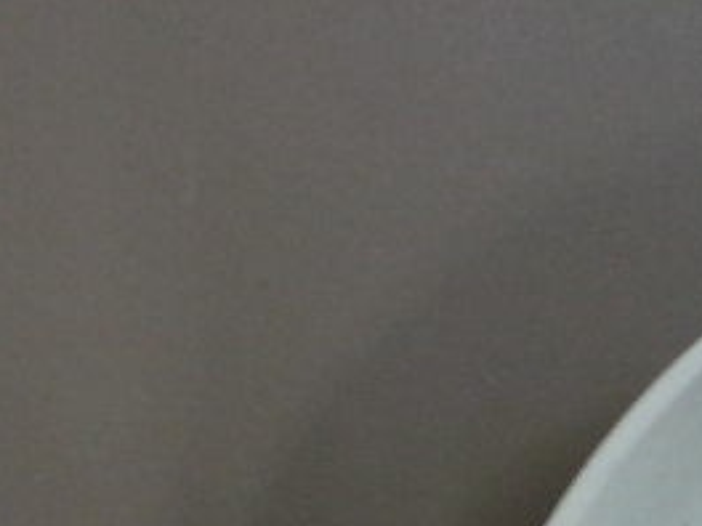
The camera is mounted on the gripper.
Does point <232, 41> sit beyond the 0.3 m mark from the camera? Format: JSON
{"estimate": false}
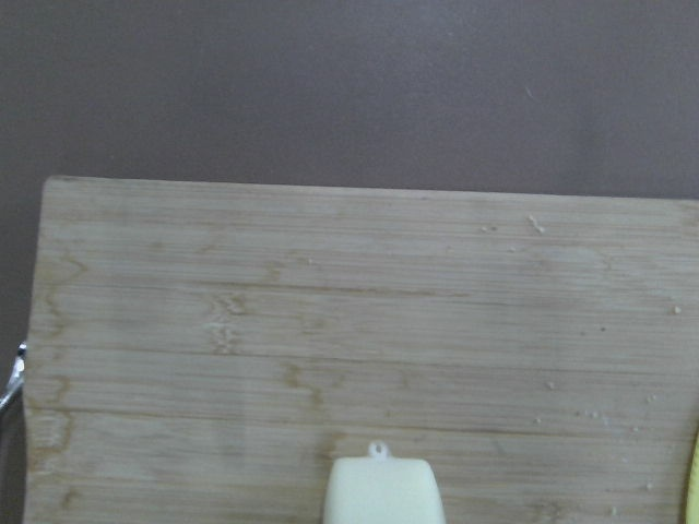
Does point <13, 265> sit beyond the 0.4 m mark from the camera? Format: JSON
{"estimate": false}
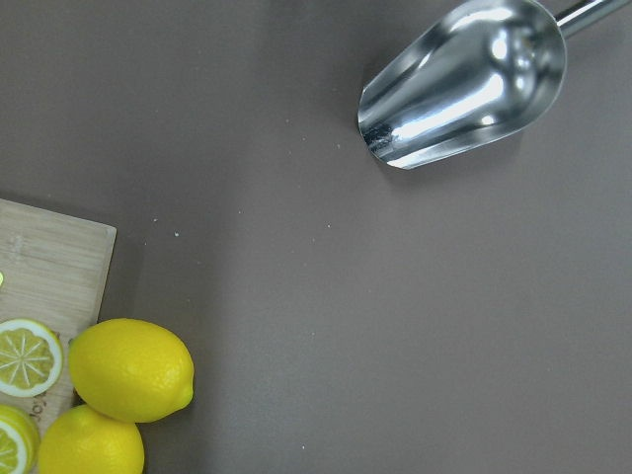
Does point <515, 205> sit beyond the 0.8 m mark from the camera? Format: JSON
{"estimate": false}
